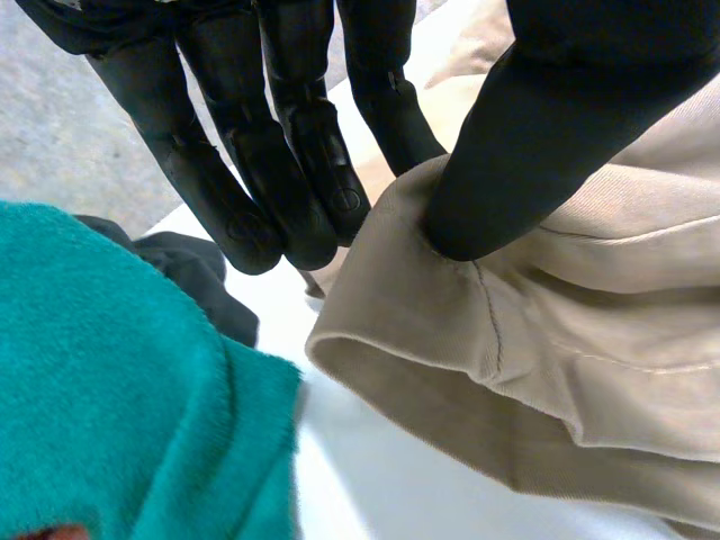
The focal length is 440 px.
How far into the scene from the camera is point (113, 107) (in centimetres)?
54.1

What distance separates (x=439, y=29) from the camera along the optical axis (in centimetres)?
65.9

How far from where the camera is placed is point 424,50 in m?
0.634

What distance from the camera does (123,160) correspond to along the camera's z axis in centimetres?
56.9

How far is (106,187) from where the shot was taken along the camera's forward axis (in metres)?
0.574

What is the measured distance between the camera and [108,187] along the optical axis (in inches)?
22.64

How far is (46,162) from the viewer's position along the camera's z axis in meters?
0.532

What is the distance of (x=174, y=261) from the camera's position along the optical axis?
13.53 inches

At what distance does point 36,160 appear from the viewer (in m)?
0.527
